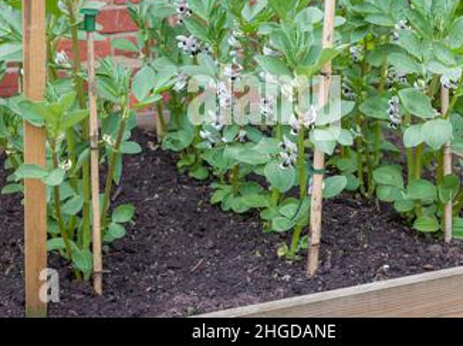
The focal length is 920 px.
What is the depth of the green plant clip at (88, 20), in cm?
174.7
